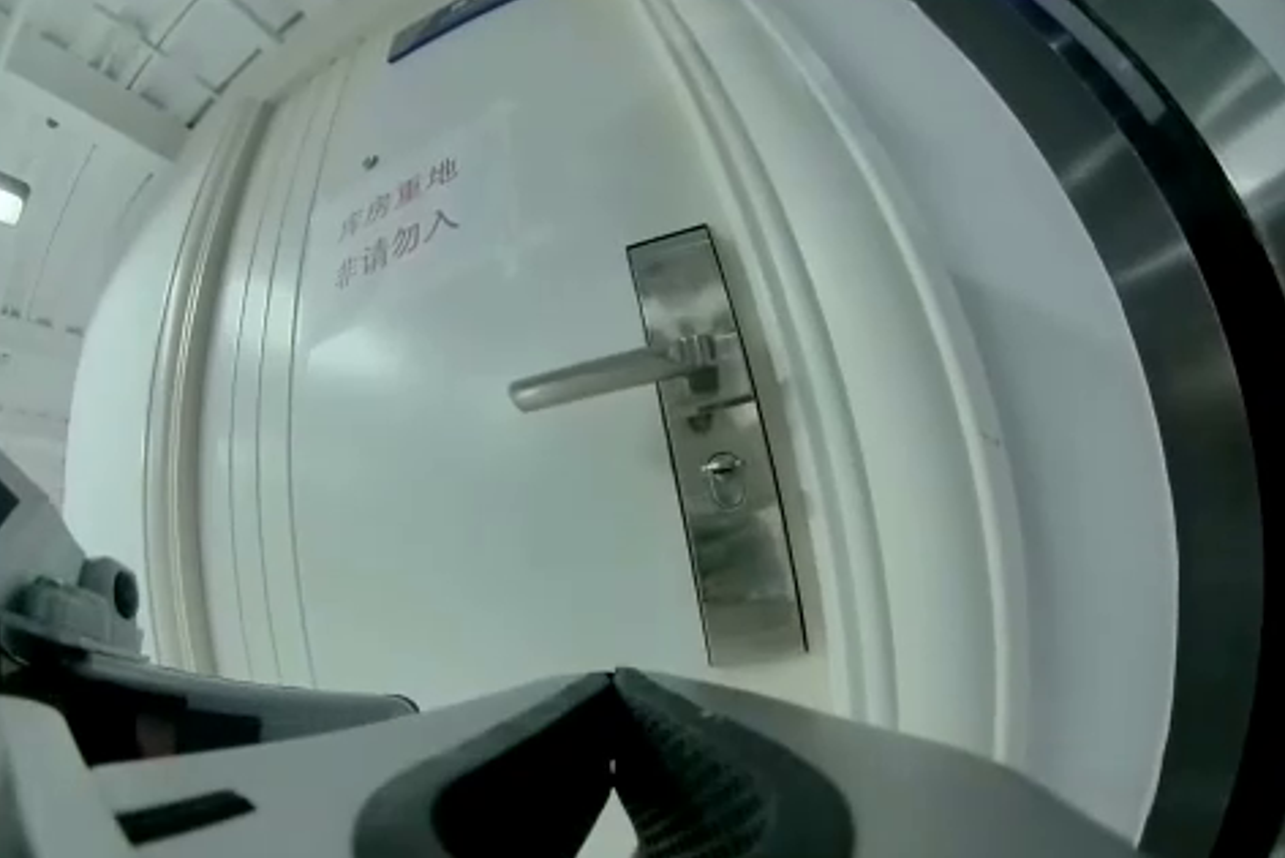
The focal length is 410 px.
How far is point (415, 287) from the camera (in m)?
0.372
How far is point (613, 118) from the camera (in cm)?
33.1
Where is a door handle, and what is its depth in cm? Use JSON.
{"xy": [690, 358], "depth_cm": 23.5}
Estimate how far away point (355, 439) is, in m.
0.373
